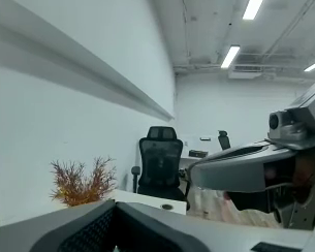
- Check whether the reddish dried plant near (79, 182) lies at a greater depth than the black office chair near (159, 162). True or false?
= false
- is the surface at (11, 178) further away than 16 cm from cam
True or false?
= true
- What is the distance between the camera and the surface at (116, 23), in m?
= 0.824
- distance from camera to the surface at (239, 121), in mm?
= 4793
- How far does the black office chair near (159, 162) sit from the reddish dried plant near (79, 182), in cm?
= 139.5
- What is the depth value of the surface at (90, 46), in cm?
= 58.8
